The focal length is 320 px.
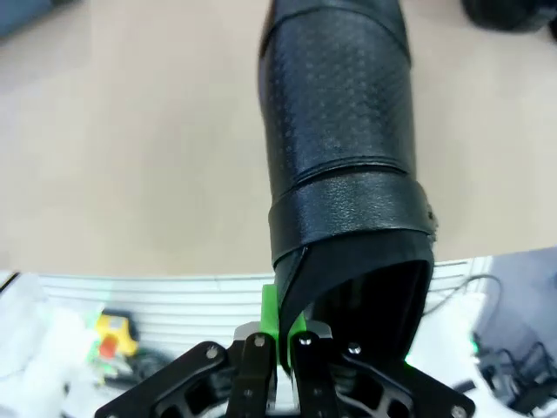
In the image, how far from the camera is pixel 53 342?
20.88 inches

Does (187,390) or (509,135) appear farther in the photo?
(509,135)

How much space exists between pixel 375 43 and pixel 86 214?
377 mm

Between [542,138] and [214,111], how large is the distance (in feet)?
1.281

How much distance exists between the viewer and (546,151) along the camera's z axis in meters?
0.293

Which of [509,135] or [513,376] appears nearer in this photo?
[509,135]

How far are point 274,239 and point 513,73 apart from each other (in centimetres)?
33.9

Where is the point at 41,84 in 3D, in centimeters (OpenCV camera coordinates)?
(-28.2, -15.3, 27.5)

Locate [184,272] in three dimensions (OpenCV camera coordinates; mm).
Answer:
(-119, 74, 382)

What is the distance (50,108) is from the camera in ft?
0.949

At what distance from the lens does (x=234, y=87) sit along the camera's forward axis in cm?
28.4

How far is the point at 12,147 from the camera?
1.014ft

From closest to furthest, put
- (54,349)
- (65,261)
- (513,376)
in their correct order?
(65,261), (54,349), (513,376)

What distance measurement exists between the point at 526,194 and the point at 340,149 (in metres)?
0.367

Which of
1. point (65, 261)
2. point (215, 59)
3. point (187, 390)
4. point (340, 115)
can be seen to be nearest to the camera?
point (187, 390)

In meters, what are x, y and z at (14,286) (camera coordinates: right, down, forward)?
(-0.822, 0.228, 0.712)

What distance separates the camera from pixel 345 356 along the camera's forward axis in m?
0.096

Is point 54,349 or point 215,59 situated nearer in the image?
point 215,59

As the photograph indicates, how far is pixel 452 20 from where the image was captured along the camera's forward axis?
241 mm

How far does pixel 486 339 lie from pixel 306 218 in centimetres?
229.6

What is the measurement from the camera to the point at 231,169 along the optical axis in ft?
1.054

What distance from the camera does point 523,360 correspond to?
1.833 m
